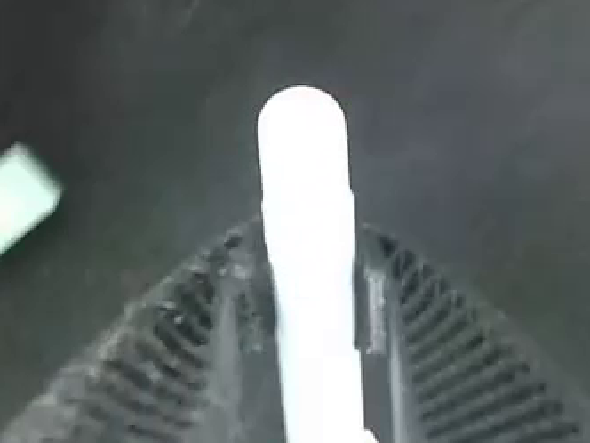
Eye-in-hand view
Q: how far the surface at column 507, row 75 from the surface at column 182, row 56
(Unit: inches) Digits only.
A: 4.0
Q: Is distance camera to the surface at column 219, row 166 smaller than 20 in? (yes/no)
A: Yes
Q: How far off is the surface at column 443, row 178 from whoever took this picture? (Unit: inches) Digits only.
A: 9.7
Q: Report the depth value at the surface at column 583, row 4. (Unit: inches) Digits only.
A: 9.8
